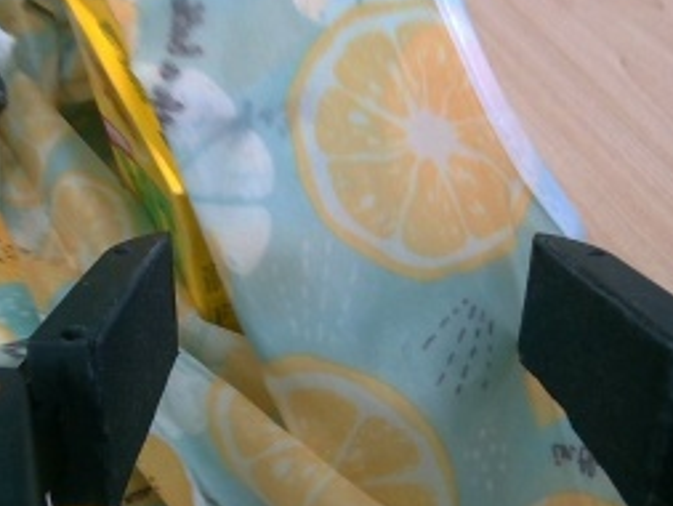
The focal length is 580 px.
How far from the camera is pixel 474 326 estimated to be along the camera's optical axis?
116 millimetres

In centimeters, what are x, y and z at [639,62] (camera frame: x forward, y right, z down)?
(28.6, 14.7, -9.3)

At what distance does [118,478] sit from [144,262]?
3.0cm

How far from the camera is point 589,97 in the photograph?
0.886ft

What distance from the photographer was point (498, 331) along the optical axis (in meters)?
0.117

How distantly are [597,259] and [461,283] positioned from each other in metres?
0.029

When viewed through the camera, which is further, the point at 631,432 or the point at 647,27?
the point at 647,27

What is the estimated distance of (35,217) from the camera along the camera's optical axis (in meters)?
0.178

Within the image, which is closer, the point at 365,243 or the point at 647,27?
the point at 365,243

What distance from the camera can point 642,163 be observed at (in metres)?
0.254

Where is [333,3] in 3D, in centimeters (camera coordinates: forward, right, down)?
(12.4, -0.1, -5.4)

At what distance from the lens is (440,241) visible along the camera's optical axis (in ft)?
0.383

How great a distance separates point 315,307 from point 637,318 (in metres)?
0.060

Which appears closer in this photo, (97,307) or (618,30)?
(97,307)

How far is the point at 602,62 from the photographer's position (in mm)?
283

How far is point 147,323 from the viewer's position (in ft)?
0.277

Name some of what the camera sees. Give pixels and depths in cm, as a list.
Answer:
- bag (376, 182): 13.4 cm

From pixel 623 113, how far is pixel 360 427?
8.42 inches
